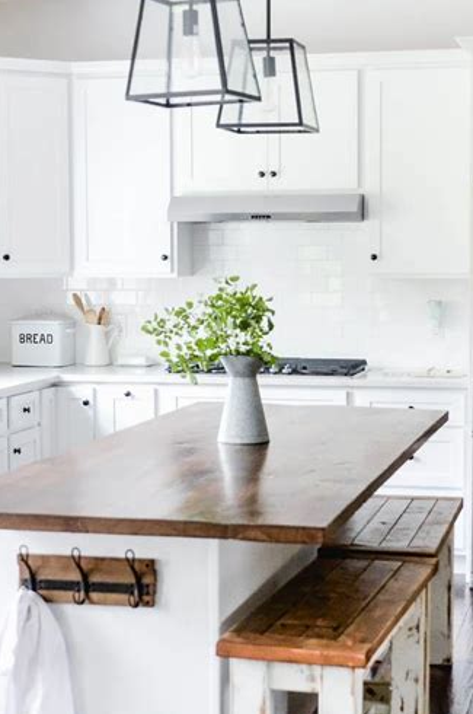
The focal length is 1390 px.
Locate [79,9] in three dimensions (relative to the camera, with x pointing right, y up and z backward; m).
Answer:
(-0.81, 1.78, -7.23)

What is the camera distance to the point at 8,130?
674cm

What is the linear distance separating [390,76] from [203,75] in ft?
10.8

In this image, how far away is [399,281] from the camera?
6.94 m

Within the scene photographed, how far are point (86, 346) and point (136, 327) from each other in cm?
28

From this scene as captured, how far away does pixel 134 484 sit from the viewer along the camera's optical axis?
3620 mm

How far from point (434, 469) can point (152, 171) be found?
2.00m

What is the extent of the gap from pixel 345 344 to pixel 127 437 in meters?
2.71

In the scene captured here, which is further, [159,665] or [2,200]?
[2,200]

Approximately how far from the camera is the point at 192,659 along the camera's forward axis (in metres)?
3.37

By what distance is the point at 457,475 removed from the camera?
6346mm

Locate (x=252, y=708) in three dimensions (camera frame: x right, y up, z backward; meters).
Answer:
(0.04, -0.82, -3.22)

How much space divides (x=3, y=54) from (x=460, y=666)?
4097 mm

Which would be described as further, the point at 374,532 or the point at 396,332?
the point at 396,332

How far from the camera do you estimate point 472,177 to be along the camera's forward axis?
20.0 feet

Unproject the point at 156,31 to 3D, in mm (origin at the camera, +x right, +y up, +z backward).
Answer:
(-191, 776, -3360)

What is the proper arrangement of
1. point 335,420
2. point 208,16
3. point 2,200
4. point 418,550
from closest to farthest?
point 208,16 < point 418,550 < point 335,420 < point 2,200

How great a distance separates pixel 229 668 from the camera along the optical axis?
3360 mm

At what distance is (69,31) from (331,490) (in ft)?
14.3

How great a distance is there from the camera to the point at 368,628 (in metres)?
3.33

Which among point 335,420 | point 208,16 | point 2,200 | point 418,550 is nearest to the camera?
point 208,16

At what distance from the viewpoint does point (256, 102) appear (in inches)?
159

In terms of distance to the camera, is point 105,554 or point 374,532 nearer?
point 105,554
